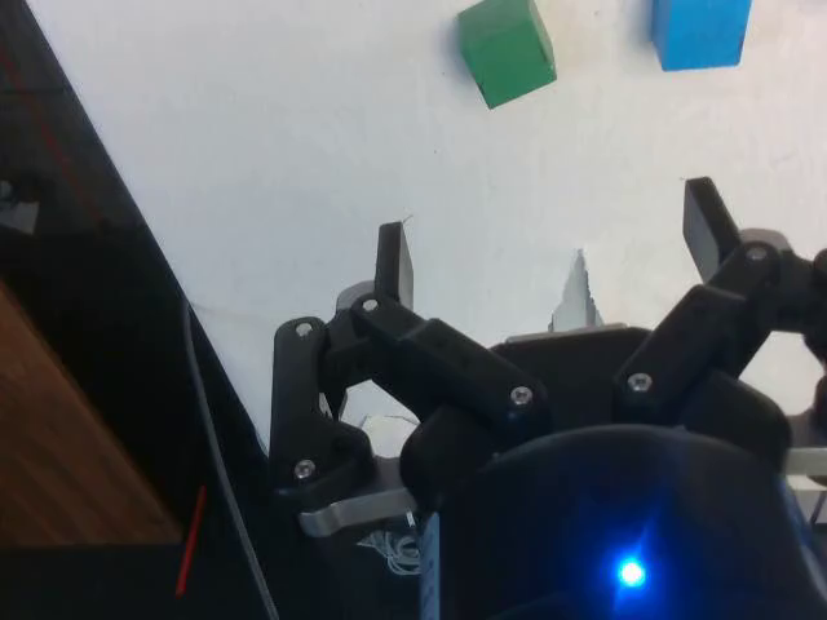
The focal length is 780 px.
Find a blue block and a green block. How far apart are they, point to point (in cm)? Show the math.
Blue block: at (695, 32), depth ≈ 49.1 cm
Green block: at (504, 38), depth ≈ 49.6 cm
Difference across the image ≈ 11.8 cm
Depth difference = 49.6 - 49.1 = 0.5 cm
Distance = √(difference across the image² + depth difference²) = √(11.8² + 0.5²) = 11.8 cm
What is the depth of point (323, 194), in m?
0.655
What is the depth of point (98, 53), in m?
0.571
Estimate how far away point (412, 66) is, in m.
0.568
